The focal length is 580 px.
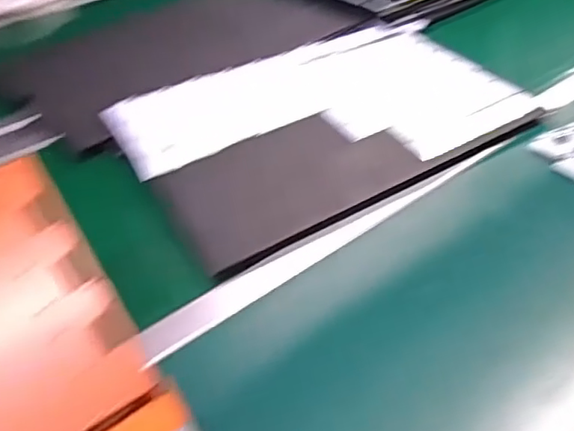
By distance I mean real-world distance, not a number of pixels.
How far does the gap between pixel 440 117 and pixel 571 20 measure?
3.972 feet

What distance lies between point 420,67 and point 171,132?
363 millimetres

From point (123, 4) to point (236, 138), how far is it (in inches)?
17.53

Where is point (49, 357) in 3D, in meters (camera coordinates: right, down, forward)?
(-0.172, 0.105, 0.488)

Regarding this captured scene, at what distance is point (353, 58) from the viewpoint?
860 mm

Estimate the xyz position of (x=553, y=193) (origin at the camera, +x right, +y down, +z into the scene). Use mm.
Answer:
(307, -24, 630)

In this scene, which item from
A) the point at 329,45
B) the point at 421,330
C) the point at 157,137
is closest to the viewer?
the point at 421,330

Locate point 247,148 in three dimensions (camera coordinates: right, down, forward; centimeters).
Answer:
(-4.7, -8.6, 75.7)

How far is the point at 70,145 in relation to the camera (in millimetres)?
897

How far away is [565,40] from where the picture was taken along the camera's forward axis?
66.85 inches

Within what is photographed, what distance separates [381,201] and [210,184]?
7.82 inches

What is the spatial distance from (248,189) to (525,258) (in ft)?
1.044

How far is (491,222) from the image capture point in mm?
624

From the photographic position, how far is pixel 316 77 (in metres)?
0.833

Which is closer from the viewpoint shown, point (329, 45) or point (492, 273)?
point (492, 273)

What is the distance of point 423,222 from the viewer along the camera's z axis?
634mm

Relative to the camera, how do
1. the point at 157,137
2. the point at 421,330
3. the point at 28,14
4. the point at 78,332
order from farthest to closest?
the point at 28,14, the point at 157,137, the point at 421,330, the point at 78,332

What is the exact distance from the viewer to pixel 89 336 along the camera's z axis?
0.495 m

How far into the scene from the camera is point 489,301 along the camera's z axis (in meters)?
0.574

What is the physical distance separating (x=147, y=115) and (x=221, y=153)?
0.117 m

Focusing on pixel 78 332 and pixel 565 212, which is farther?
pixel 565 212

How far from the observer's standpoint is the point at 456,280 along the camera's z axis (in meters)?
0.590

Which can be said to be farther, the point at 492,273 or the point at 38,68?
the point at 38,68
